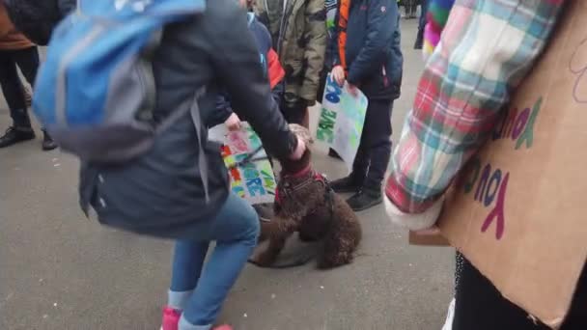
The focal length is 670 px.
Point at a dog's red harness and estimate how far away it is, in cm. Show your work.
Pixel: (305, 182)
Endpoints: (275, 192), (322, 175)
Size in the image = √((322 - 275)² + (192 - 175)²) = 50 px
Real size ≈ 19.2 cm
Distance from the camera = focal length × real size / size in the image = 670 × 19.2 / 50 = 257.3 cm
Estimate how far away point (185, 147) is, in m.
1.791
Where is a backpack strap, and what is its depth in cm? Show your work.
Pixel: (200, 145)
Endpoints: (196, 91), (206, 202)
Size in the image = √((206 - 196)² + (202 - 91)²) = 111 px
Real size ≈ 29.8 cm
Distance from the camera = focal length × real size / size in the image = 670 × 29.8 / 111 = 179.9 cm
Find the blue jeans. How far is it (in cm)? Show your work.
Pixel: (219, 262)
Endpoints: (184, 317), (243, 200)
Size in the image = √((243 - 184)² + (317 - 200)²) = 131 px
Real size ≈ 42.4 cm
Distance from the camera = focal length × real size / size in the image = 670 × 42.4 / 131 = 216.9 cm
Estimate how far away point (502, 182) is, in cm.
138.8
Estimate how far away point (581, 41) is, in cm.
130.6
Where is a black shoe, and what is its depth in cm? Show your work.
Pixel: (365, 200)
Endpoints: (349, 205), (380, 195)
Size in the image = √((380 - 349)² + (205 - 195)²) = 33 px
Real size ≈ 15.8 cm
Distance from the camera = focal length × real size / size in the image = 670 × 15.8 / 33 = 320.8 cm
